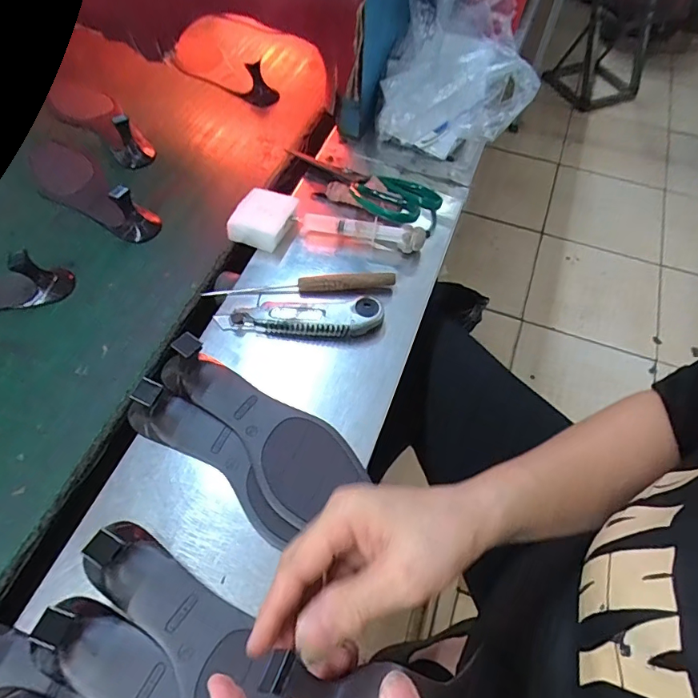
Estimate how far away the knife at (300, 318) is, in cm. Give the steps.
Edges: (218, 323), (383, 316)
True size parallel to the image plane ≈ 16.3 cm
Apparent size = √((383 − 218)² + (323 − 316)²) = 165 px
Focal length ≈ 480 px
Depth = focal length × true size ÷ apparent size = 480 × 16.3 ÷ 165 = 47.4 cm
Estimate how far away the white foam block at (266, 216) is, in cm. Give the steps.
Edges: (234, 210), (290, 227)
True size parallel to the image plane ≈ 6.5 cm
Apparent size = √((290 − 234)² + (227 − 210)²) = 59 px
Depth = focal length × true size ÷ apparent size = 480 × 6.5 ÷ 59 = 52.9 cm
